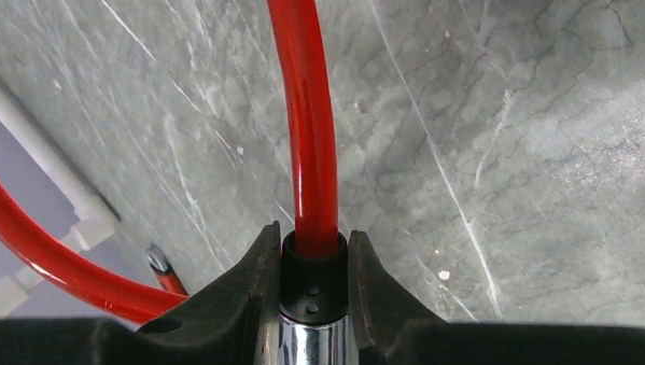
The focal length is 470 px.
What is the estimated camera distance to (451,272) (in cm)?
22.7

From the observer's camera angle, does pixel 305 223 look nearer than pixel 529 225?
Yes

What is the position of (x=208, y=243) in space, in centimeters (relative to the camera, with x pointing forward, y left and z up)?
(42.7, 10.3, -5.5)

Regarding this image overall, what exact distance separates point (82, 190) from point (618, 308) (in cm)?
56.0

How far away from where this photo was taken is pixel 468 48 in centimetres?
15.3

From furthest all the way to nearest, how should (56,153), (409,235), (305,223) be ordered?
1. (56,153)
2. (409,235)
3. (305,223)

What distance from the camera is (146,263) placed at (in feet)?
2.05

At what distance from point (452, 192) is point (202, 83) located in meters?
0.16

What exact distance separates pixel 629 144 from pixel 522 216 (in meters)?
0.05

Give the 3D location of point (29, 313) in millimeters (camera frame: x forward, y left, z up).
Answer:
(661, 408, -183)

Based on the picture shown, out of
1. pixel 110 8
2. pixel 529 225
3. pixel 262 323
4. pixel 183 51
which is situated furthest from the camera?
pixel 110 8

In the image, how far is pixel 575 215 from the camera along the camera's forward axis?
16.3 cm

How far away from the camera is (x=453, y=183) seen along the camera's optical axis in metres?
0.19

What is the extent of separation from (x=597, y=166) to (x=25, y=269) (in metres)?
0.56

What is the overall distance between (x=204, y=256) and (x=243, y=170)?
181 mm

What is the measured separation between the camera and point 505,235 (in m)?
0.19

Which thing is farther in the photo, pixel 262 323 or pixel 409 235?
pixel 409 235

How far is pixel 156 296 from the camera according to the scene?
0.16m

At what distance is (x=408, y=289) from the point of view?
0.850ft

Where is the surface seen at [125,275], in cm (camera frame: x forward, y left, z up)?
(72.8, 30.3, -14.2)

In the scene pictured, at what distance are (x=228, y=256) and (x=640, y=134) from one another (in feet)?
1.11

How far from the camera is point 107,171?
500 millimetres

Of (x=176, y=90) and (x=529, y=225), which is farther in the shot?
(x=176, y=90)
